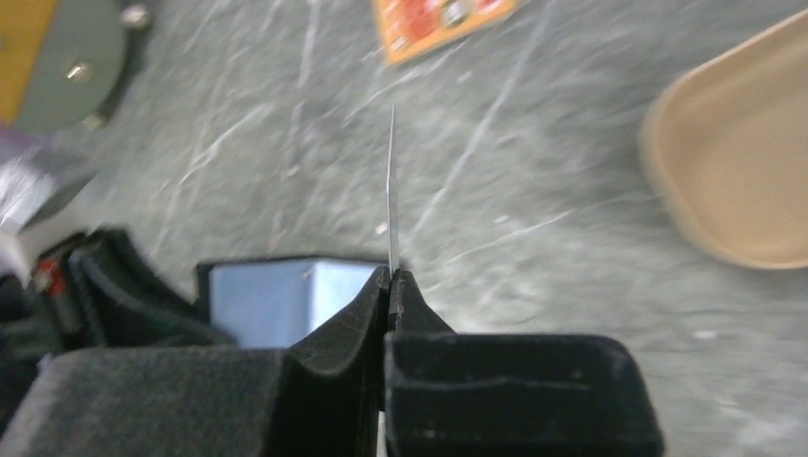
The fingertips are 6.0 in off the table.
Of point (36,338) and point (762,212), point (762,212) is lower.
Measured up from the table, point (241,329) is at 2.6 in.
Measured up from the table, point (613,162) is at 0.0 in.
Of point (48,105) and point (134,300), point (134,300) is higher.
